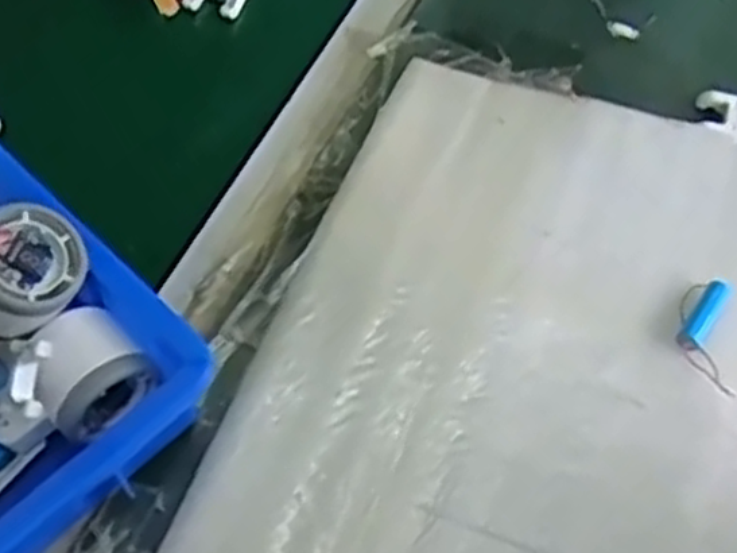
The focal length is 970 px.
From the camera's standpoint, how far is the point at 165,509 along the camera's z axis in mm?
530

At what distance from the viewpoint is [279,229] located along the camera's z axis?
2.027 feet

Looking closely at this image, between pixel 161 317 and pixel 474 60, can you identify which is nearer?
pixel 161 317

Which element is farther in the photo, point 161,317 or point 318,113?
point 318,113

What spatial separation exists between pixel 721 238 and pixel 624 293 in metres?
0.082

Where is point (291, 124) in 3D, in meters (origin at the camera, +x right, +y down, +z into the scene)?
(-0.052, -0.103, 0.661)

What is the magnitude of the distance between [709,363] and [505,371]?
0.119 metres

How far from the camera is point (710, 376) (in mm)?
554

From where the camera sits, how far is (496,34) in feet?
2.356

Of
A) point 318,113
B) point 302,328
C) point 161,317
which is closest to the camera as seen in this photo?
point 161,317

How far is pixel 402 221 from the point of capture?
0.613 metres

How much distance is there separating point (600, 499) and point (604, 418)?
4.6 centimetres

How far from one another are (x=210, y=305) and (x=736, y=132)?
0.370 m

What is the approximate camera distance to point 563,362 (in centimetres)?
55.7

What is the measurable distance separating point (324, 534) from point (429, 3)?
1.317 ft

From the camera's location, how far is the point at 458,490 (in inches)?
20.90

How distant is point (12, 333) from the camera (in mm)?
514

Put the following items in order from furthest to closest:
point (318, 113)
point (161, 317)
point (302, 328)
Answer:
1. point (318, 113)
2. point (302, 328)
3. point (161, 317)

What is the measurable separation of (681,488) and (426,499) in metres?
0.141

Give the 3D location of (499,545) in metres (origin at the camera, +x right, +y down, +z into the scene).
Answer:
(0.070, 0.144, 0.518)

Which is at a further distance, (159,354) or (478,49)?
(478,49)

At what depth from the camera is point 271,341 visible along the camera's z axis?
0.576 meters

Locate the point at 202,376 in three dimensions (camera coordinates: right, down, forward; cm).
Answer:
(-8.4, 5.1, 49.6)
